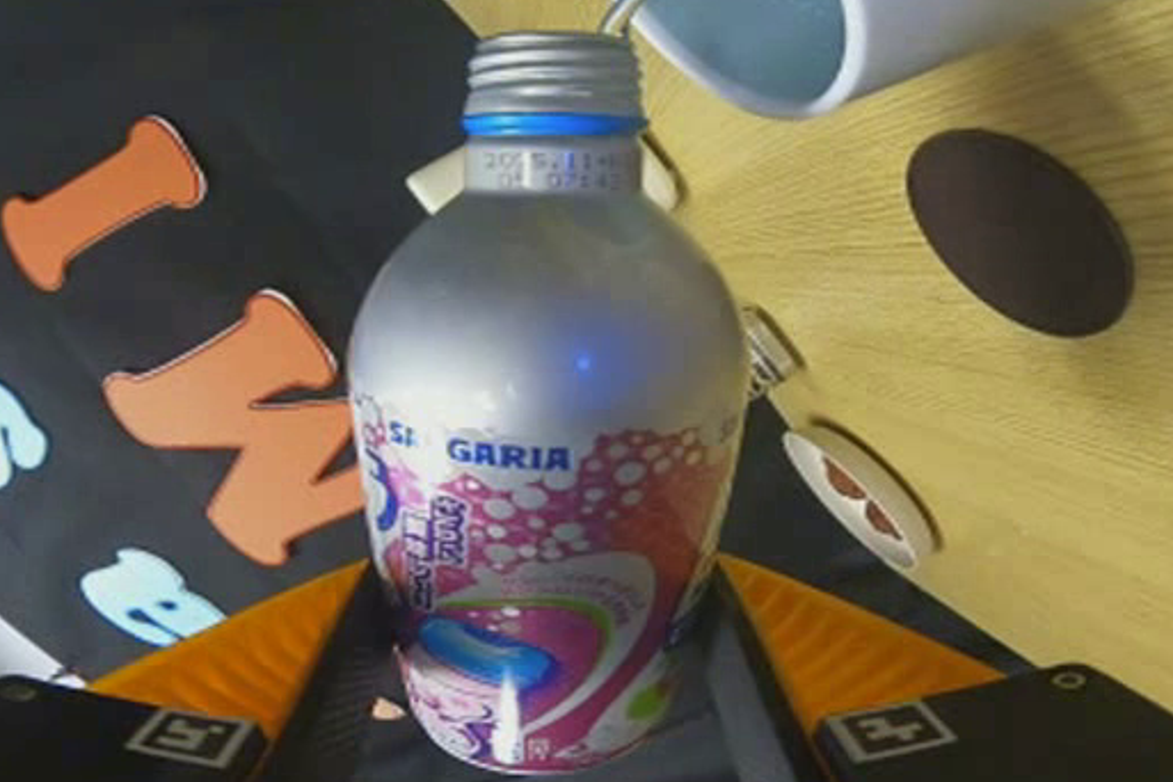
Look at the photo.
the bottle width across - 0.057m
sensor-to-bottle distance - 0.094m
